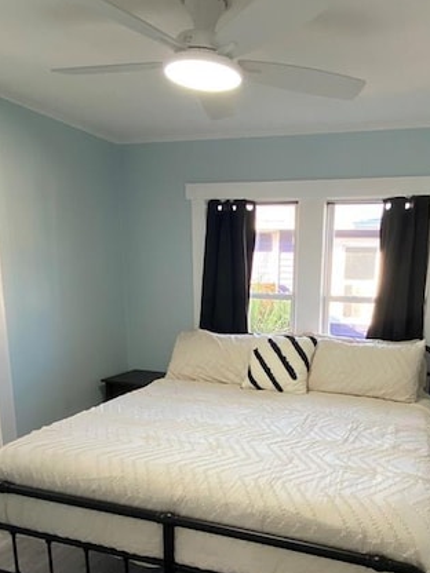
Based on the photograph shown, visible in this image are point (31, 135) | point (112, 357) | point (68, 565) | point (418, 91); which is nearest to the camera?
point (68, 565)

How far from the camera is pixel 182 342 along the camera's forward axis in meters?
3.56

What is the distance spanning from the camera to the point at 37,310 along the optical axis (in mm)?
3586

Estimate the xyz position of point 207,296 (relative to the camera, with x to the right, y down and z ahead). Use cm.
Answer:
(-4, 12, 397)

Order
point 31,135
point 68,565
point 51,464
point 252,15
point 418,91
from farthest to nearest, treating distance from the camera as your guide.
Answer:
point 31,135 → point 418,91 → point 68,565 → point 51,464 → point 252,15

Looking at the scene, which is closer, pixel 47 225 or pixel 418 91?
pixel 418 91

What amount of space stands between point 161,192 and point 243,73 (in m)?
2.27

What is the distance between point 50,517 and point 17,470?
0.24 m

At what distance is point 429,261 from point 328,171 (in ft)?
3.26

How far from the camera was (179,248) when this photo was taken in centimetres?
415

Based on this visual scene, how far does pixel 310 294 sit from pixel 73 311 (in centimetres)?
183

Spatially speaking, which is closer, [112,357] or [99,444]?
[99,444]

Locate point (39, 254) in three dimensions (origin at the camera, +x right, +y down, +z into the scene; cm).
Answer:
(-119, -17, 361)

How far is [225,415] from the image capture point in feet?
8.27

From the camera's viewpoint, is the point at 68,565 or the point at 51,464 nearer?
the point at 51,464

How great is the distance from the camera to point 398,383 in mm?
2805

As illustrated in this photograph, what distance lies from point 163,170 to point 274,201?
0.99m

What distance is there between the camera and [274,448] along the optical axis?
6.53ft

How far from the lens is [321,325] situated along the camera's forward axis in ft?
12.0

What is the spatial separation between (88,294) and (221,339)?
122 cm

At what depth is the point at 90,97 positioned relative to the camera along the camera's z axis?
3325mm

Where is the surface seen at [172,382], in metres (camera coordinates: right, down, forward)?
(-0.28, 0.70, 3.33)

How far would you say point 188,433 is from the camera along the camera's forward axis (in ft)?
7.28
